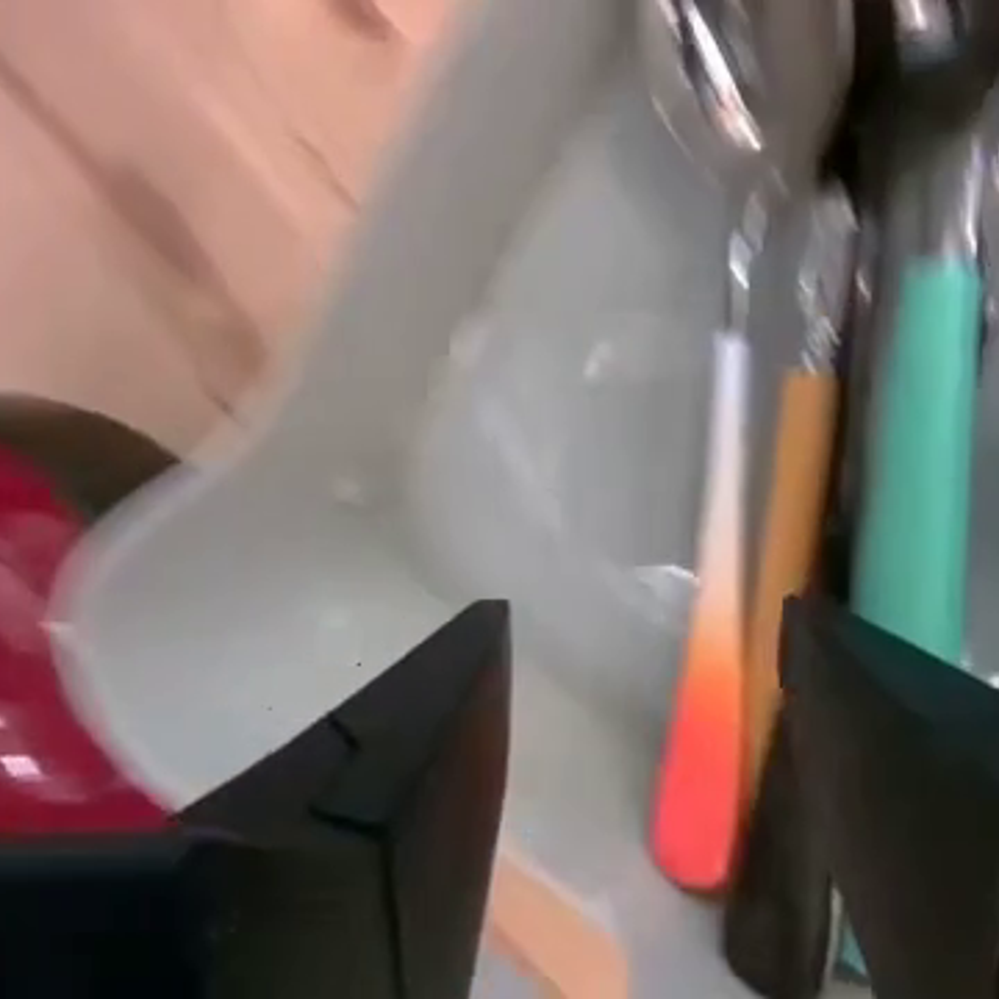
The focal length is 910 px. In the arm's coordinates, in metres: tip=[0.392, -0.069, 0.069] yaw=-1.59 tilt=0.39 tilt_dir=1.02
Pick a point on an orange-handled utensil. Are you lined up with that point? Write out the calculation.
Orange-handled utensil: pixel (736, 639)
Spot straight below the gripper: (729, 566)
Gap right in the image ≈ 0.002 m
Gap up in the image ≈ -0.012 m
Image right, in the arm's axes = (cos(yaw), sin(yaw)) = (cos(-1.59), sin(-1.59)) = (-0.019, -1.000)
Image up, in the arm's axes = (-sin(yaw), cos(yaw)) = (1.000, -0.019)
Move = gap right × image right + gap up × image up = 0.002 × (-0.019, -1.000) + (-0.012) × (1.000, -0.019) = (-0.012, -0.002) m
Target = tip + move = (0.392, -0.069) + (-0.012, -0.002) = (0.380, -0.071) m
Distance to move = √((-0.012)² + (-0.002)²) = 0.012 m
Lined up (within 0.02 m)? 0.012 < 0.02, so yes
